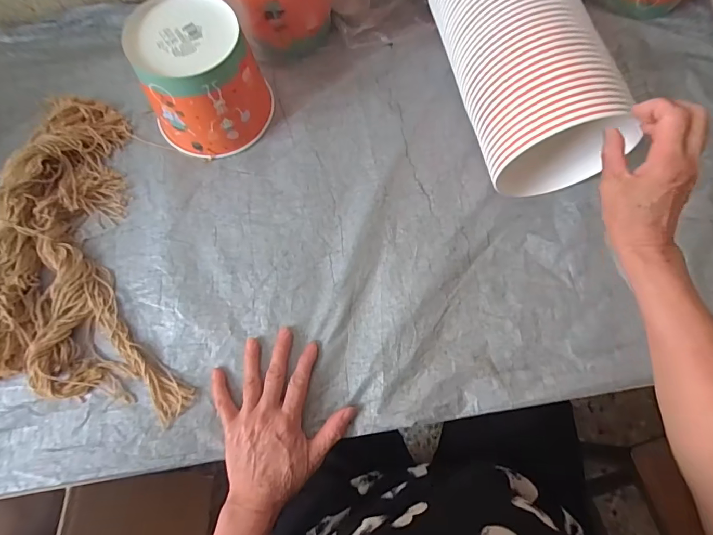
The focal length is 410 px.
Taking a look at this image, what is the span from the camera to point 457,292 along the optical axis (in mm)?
512

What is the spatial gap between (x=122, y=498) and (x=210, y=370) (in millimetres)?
347

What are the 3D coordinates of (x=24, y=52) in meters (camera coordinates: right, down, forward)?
(-0.531, -0.345, 0.655)

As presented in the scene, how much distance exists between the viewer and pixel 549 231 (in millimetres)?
529

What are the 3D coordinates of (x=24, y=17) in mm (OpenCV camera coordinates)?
(-574, -433, 706)

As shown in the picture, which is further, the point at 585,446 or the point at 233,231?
the point at 585,446

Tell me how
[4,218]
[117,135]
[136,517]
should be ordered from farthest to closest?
[136,517] > [117,135] > [4,218]

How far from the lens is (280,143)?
58.0cm

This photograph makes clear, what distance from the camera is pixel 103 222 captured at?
55.2 cm

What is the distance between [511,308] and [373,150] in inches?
10.98

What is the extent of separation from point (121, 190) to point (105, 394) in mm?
264

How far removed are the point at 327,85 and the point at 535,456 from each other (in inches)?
22.91

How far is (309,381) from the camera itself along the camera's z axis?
1.570ft

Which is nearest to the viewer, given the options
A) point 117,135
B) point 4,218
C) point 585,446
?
point 4,218

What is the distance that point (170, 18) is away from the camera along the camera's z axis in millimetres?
489

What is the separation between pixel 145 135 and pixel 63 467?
421 millimetres

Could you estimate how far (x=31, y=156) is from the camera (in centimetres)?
53.8

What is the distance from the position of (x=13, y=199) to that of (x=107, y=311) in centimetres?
18.8

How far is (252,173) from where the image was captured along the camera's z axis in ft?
1.862

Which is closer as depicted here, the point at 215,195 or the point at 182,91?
the point at 182,91

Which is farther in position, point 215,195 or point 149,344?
point 215,195

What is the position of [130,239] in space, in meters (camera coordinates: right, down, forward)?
(-0.293, -0.038, 0.542)

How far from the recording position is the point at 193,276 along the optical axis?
0.525 metres
